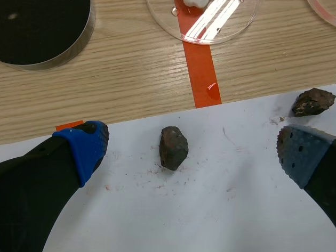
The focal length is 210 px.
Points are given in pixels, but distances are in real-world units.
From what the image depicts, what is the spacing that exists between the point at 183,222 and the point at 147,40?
5.44 inches

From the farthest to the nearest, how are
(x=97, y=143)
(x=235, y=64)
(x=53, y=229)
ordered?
1. (x=235, y=64)
2. (x=53, y=229)
3. (x=97, y=143)

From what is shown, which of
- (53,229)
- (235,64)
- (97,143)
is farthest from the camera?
(235,64)

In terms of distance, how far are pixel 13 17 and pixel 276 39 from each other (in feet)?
0.662

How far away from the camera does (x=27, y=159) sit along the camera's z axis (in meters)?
0.065

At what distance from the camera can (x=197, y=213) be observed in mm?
149

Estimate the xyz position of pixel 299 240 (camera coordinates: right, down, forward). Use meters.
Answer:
(0.098, 0.085, 0.152)

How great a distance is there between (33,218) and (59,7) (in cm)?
15.3

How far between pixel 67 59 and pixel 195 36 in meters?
0.099

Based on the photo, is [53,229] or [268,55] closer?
[53,229]

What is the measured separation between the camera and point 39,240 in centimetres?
6.9

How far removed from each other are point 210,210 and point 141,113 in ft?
0.284

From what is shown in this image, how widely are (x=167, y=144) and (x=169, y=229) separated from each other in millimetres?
63

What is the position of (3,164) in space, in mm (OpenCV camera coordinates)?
(-49, 11, 62)

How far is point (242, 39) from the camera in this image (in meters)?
0.166

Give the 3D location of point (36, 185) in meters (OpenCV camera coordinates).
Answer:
(-0.043, 0.020, 0.068)

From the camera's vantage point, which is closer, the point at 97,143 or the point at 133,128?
the point at 97,143

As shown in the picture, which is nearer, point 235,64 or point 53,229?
point 53,229

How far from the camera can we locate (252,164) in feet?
0.510

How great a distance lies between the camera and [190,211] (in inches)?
5.87

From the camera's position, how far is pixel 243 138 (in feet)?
0.515

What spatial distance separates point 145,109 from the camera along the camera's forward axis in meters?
0.155

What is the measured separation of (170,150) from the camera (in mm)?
132
